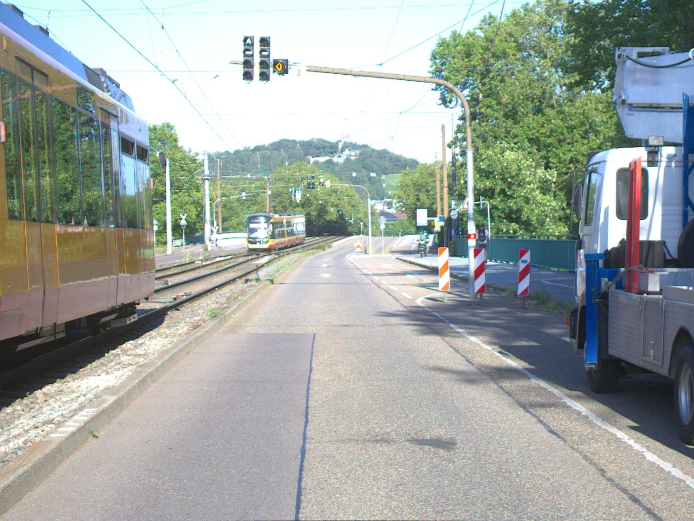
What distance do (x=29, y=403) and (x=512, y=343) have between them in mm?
9147

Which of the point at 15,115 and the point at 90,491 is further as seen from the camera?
the point at 15,115

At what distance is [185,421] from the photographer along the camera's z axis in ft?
40.0

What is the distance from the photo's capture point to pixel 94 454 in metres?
10.4

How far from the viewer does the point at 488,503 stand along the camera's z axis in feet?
28.1

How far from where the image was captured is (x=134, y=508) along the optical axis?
8277mm

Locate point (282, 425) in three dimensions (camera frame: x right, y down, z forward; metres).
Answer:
(-0.52, 1.32, 11.95)

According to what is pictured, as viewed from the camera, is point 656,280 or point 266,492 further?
point 656,280

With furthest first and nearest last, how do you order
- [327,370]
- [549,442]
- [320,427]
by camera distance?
1. [327,370]
2. [320,427]
3. [549,442]

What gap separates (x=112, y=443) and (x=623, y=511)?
13.6ft

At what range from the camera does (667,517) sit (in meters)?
8.26

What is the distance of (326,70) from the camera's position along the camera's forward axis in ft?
120

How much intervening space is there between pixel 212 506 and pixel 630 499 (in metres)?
2.46

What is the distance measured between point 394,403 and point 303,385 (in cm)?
166

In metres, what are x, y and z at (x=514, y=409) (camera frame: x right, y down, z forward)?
(1.49, 1.32, 13.23)

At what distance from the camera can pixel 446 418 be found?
40.7 ft

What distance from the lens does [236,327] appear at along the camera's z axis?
81.2ft

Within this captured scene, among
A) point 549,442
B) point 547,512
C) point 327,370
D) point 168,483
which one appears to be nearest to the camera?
point 547,512

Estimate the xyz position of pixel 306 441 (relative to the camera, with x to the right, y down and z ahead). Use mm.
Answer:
(-300, 1338, 11063)

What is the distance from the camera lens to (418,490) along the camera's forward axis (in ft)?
29.4

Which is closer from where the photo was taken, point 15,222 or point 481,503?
point 481,503

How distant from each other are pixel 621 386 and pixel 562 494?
5720 mm

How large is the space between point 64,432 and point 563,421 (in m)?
4.30
